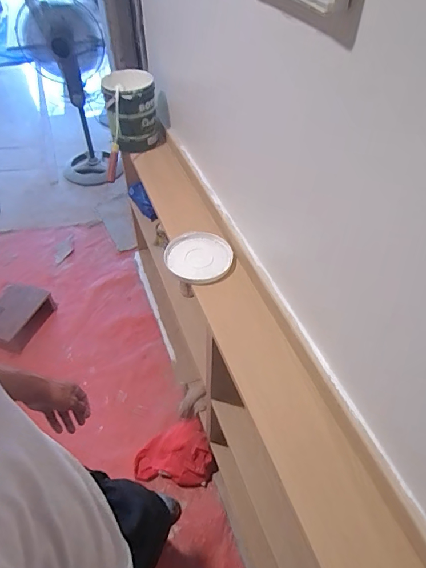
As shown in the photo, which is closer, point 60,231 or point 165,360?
point 165,360

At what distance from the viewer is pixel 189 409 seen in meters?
1.475

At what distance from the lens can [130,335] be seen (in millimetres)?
1780

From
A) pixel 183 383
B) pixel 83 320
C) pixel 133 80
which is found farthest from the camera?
pixel 83 320

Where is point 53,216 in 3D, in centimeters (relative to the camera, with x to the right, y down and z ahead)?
(-96.5, -40.9, 234.1)

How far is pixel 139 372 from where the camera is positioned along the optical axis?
1.658 metres

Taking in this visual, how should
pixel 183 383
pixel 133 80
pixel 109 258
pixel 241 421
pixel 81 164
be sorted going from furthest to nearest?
pixel 81 164, pixel 109 258, pixel 183 383, pixel 133 80, pixel 241 421

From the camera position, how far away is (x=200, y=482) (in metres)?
1.376

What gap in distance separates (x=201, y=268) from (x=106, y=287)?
1.149 metres

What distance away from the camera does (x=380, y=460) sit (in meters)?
0.638

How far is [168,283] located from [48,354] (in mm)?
666

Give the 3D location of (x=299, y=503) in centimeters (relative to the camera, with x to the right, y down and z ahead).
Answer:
(14.5, 36.7, 64.8)

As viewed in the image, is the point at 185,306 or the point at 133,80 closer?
the point at 133,80

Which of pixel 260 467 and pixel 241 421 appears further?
pixel 241 421

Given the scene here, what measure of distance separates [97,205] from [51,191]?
13.19 inches

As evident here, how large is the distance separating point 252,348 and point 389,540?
404mm

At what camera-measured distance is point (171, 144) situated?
1316 mm

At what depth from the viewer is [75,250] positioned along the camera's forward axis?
85.19 inches

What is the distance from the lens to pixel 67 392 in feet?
2.365

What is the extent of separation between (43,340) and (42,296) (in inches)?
11.04

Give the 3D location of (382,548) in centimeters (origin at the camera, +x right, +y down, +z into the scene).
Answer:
(26.3, 41.0, 60.0)

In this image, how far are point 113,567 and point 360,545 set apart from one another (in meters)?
0.402

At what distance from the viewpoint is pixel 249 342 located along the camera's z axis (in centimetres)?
86.3
